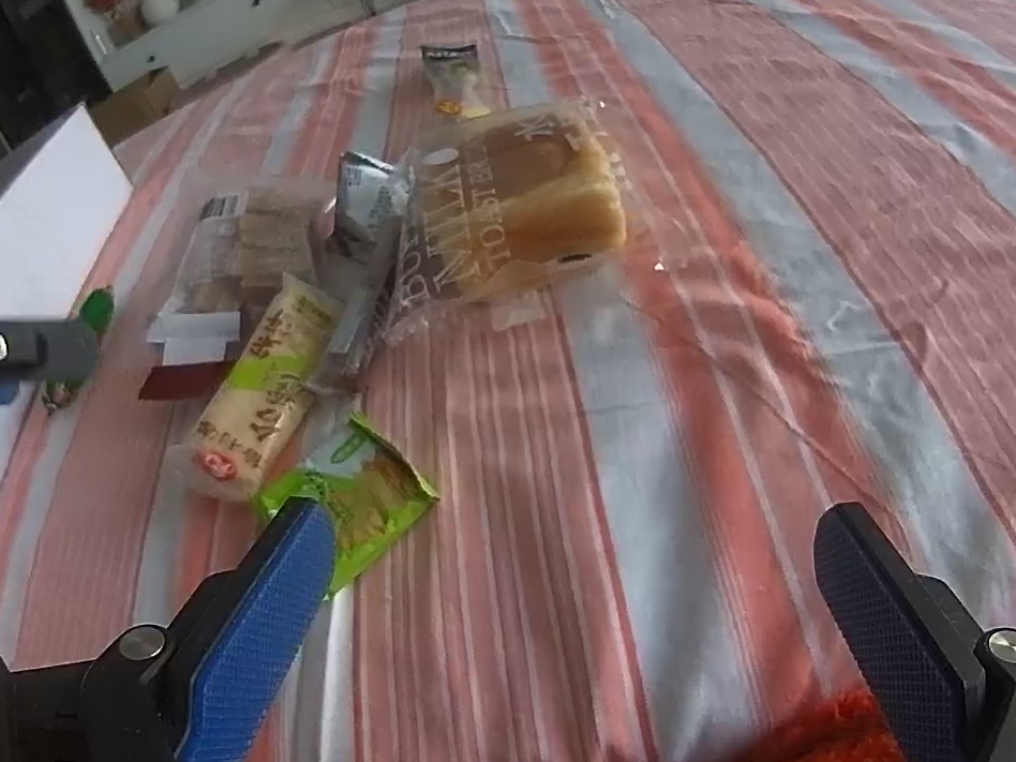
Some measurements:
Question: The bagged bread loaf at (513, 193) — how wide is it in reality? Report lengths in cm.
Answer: 8.4 cm

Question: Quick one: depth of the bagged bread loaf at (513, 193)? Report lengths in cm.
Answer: 23.7 cm

